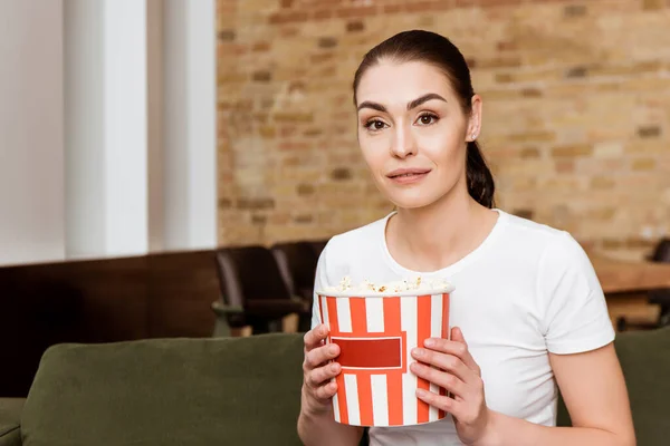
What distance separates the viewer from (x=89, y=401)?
1.49 m

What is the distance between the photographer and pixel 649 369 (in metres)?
1.53

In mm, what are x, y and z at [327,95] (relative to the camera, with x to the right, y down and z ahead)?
(-49, -863, 6027)

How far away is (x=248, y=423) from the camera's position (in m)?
1.48

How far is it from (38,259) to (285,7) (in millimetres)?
3492

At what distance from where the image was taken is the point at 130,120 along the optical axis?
12.3ft

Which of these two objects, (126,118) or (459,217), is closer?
(459,217)

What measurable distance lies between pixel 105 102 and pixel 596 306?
282cm

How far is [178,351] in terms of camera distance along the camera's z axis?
61.0 inches

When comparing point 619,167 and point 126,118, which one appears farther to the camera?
point 619,167

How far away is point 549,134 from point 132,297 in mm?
3081

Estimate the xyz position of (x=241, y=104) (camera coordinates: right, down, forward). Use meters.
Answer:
(-0.65, -0.83, 6.23)

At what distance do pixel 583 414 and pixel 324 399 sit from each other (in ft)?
1.17

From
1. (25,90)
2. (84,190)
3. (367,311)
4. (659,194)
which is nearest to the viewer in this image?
(367,311)

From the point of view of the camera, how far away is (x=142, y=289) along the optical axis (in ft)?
12.1

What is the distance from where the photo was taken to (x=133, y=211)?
3744 mm

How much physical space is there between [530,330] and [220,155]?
521 centimetres

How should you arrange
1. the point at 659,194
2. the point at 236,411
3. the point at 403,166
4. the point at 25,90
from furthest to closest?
the point at 659,194
the point at 25,90
the point at 236,411
the point at 403,166

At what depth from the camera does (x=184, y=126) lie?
461cm

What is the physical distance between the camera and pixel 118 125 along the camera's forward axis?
371 cm

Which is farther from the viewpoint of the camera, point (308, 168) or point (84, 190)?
point (308, 168)

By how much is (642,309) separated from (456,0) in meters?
2.50

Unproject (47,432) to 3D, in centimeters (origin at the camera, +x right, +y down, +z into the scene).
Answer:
(-47, 34, 146)
